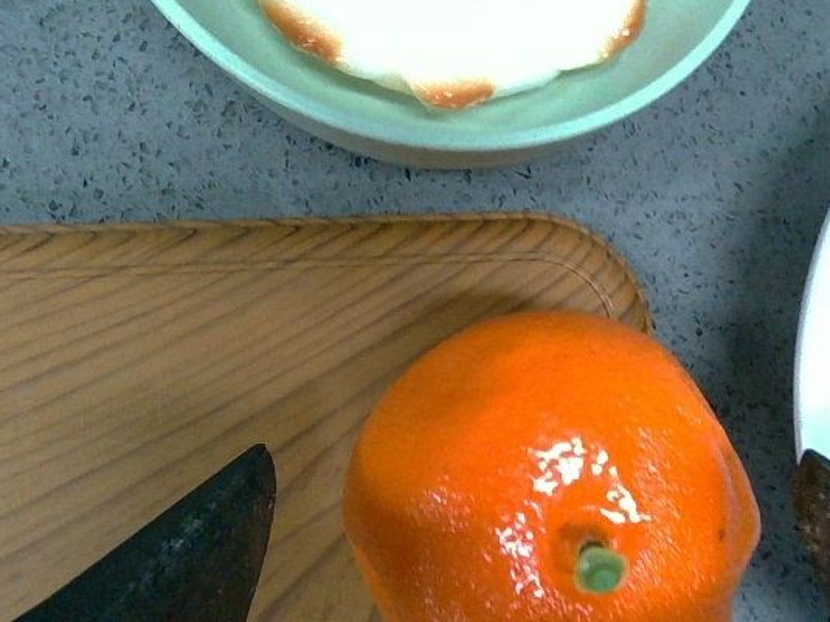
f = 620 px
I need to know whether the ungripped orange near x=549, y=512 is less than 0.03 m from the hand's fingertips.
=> Yep.
